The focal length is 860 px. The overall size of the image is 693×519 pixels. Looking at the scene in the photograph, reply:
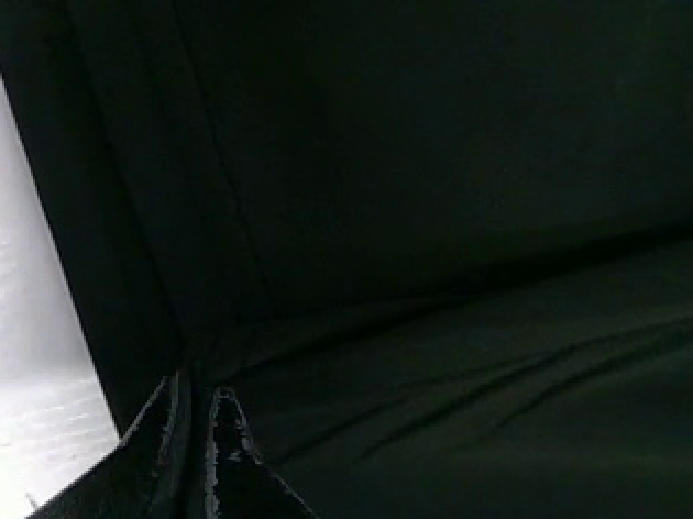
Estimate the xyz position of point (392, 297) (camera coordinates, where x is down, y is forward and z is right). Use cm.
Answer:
(0.7, 16.5, 0.8)

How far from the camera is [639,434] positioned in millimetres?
190

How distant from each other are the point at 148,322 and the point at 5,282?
2.6cm

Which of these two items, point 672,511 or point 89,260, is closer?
point 89,260

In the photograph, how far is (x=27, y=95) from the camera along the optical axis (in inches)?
5.24

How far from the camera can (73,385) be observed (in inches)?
6.21

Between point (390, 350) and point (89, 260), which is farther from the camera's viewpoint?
point (390, 350)

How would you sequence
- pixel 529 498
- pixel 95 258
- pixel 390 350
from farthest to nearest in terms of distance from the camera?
pixel 529 498, pixel 390 350, pixel 95 258

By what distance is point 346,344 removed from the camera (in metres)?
0.165

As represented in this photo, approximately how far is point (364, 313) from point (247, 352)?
2.3cm

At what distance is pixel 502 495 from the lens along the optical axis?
189 millimetres

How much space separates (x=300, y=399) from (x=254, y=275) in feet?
0.089

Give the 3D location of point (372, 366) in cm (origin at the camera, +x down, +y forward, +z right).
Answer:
(2.1, 16.8, 0.5)

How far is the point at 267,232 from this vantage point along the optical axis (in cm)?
15.4

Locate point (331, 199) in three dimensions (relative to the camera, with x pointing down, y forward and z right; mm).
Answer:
(-11, 155, -3)

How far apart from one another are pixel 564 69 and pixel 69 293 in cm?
9.5

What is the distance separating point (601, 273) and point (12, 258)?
11.1cm

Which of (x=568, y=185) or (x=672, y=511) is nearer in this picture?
(x=568, y=185)

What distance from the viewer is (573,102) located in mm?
158

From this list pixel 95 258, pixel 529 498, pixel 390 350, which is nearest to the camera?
pixel 95 258

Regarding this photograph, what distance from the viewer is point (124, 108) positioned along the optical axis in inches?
5.42

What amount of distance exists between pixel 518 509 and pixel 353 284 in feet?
0.226

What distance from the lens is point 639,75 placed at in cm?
15.9
